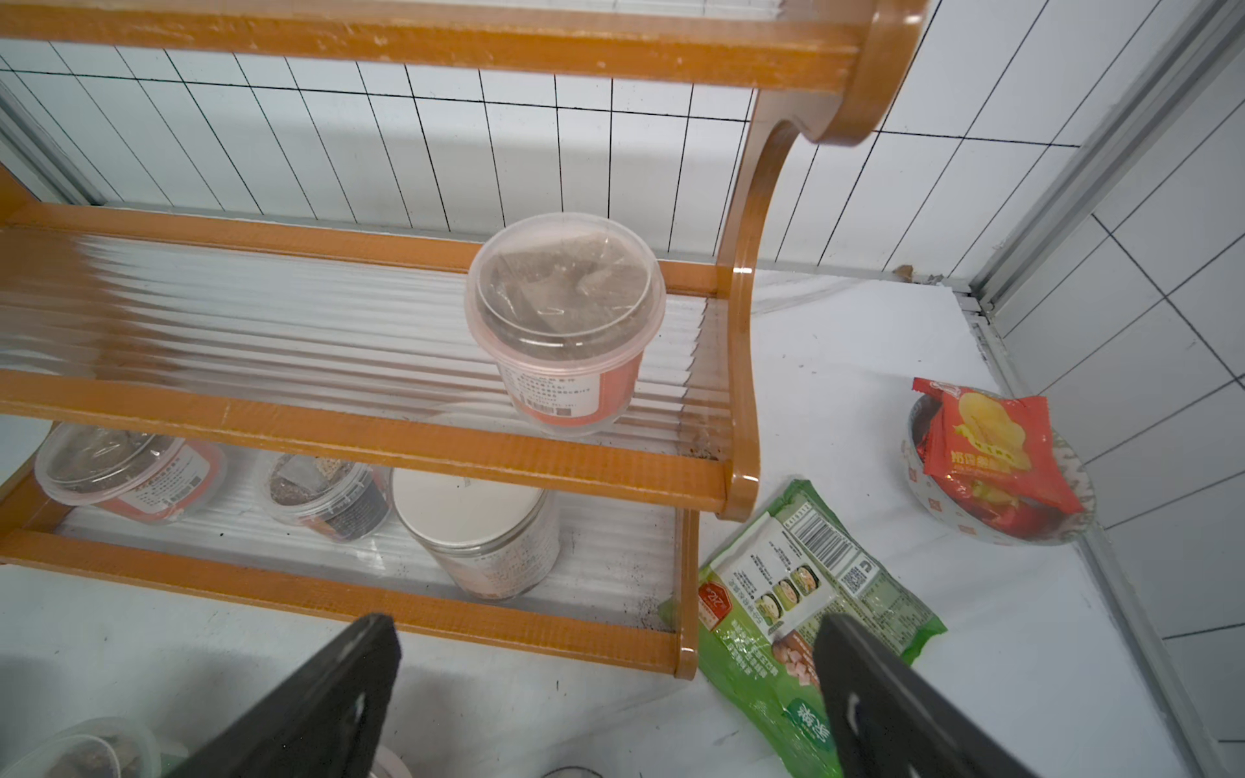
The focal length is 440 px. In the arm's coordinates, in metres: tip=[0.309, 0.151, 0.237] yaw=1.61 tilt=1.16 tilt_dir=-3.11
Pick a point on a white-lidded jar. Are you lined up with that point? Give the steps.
White-lidded jar: at (486, 525)
Where the gripper would land if lowered straight down: (604, 727)
Gap right in the picture ≈ -0.060 m
Gap up in the picture ≈ 0.066 m
Picture right, in the arm's axes = (cos(yaw), sin(yaw)) = (cos(1.61), sin(1.61)) = (-0.039, 0.999)
Picture up, in the arm's axes = (-sin(yaw), cos(yaw)) = (-0.999, -0.039)
Move = gap right × picture right + gap up × picture up = -0.060 × (-0.039, 0.999) + 0.066 × (-0.999, -0.039) = (-0.064, -0.063) m
Target = tip + move = (0.309, 0.151) + (-0.064, -0.063) = (0.245, 0.088) m
Distance to move = √((-0.064)² + (-0.063)²) = 0.090 m
Lined up (within 0.02 m)? 0.090 ≥ 0.02, so no
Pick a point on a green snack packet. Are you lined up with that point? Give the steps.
Green snack packet: at (793, 571)
Where the gripper would land if lowered straight down: (604, 727)
Gap right in the picture ≈ 0.132 m
Gap up in the picture ≈ 0.084 m
Picture right, in the arm's axes = (cos(yaw), sin(yaw)) = (cos(1.61), sin(1.61)) = (-0.039, 0.999)
Picture up, in the arm's axes = (-sin(yaw), cos(yaw)) = (-0.999, -0.039)
Move = gap right × picture right + gap up × picture up = 0.132 × (-0.039, 0.999) + 0.084 × (-0.999, -0.039) = (-0.089, 0.129) m
Target = tip + move = (0.309, 0.151) + (-0.089, 0.129) = (0.220, 0.280) m
Distance to move = √((-0.089)² + 0.129²) = 0.157 m
Lined up (within 0.02 m)? 0.157 ≥ 0.02, so no
